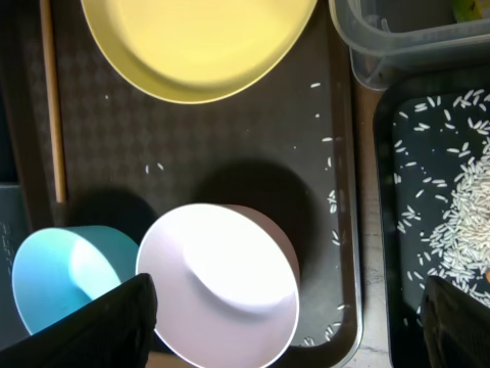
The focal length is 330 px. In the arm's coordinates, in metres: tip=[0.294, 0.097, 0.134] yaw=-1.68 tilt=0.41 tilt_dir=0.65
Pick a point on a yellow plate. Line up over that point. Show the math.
Yellow plate: pixel (191, 49)
Where the gripper would land: (343, 207)
Error right in the image ≈ -0.113 m
Error up in the image ≈ 0.110 m
Image right, in the arm's axes = (cos(yaw), sin(yaw)) = (cos(-1.68), sin(-1.68)) = (-0.109, -0.994)
Image up, in the arm's axes = (-sin(yaw), cos(yaw)) = (0.994, -0.109)
Move = error right * image right + error up * image up = -0.113 * (-0.109, -0.994) + 0.110 * (0.994, -0.109) = (0.122, 0.100) m
Goal = tip + move = (0.294, 0.097) + (0.122, 0.100) = (0.416, 0.197) m
Length of the move = sqrt(0.122^2 + 0.100^2) = 0.158 m
Lined up before moving (within 0.02 m)? 0.158 >= 0.02, so no
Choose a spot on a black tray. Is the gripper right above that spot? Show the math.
Black tray: pixel (239, 148)
Where the gripper would land: (343, 207)
Error right in the image ≈ -0.077 m
Error up in the image ≈ 0.038 m
Image right, in the arm's axes = (cos(yaw), sin(yaw)) = (cos(-1.68), sin(-1.68)) = (-0.109, -0.994)
Image up, in the arm's axes = (-sin(yaw), cos(yaw)) = (0.994, -0.109)
Move = error right * image right + error up * image up = -0.077 * (-0.109, -0.994) + 0.038 * (0.994, -0.109) = (0.046, 0.072) m
Goal = tip + move = (0.294, 0.097) + (0.046, 0.072) = (0.340, 0.169) m
Length of the move = sqrt(0.046^2 + 0.072^2) = 0.085 m
Lined up (within 0.02 m)? 0.085 >= 0.02, so no
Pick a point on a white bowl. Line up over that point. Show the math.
White bowl: pixel (218, 259)
Where the gripper would land: (343, 207)
Error right in the image ≈ -0.096 m
Error up in the image ≈ -0.049 m
Image right, in the arm's axes = (cos(yaw), sin(yaw)) = (cos(-1.68), sin(-1.68)) = (-0.109, -0.994)
Image up, in the arm's axes = (-sin(yaw), cos(yaw)) = (0.994, -0.109)
Move = error right * image right + error up * image up = -0.096 * (-0.109, -0.994) + (-0.049) * (0.994, -0.109) = (-0.038, 0.101) m
Goal = tip + move = (0.294, 0.097) + (-0.038, 0.101) = (0.256, 0.198) m
Length of the move = sqrt((-0.038)^2 + 0.101^2) = 0.108 m
Lined up before moving (within 0.02 m)? 0.108 >= 0.02, so no
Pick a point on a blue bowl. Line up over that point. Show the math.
Blue bowl: pixel (76, 261)
Where the gripper would land: (343, 207)
Error right in the image ≈ -0.239 m
Error up in the image ≈ -0.066 m
Image right, in the arm's axes = (cos(yaw), sin(yaw)) = (cos(-1.68), sin(-1.68)) = (-0.109, -0.994)
Image up, in the arm's axes = (-sin(yaw), cos(yaw)) = (0.994, -0.109)
Move = error right * image right + error up * image up = -0.239 * (-0.109, -0.994) + (-0.066) * (0.994, -0.109) = (-0.040, 0.245) m
Goal = tip + move = (0.294, 0.097) + (-0.040, 0.245) = (0.254, 0.342) m
Length of the move = sqrt((-0.040)^2 + 0.245^2) = 0.248 m
Lined up before moving (within 0.02 m)? 0.248 >= 0.02, so no
